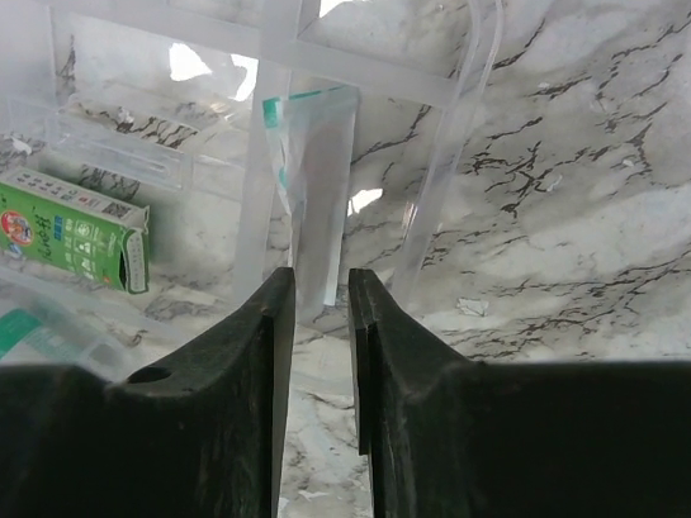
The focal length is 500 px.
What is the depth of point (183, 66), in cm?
17.0
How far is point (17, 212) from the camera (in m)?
0.190
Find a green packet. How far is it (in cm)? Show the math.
Location: (65, 226)
Edges: (59, 266), (84, 190)
Span in pixels = sqrt((84 - 59)**2 + (266 - 190)**2) = 80 px
Actual span ~ 3.2 cm
Distance from the camera = focal length * actual span / span in pixels = 500 * 3.2 / 80 = 20.0 cm
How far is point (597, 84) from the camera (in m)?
0.141
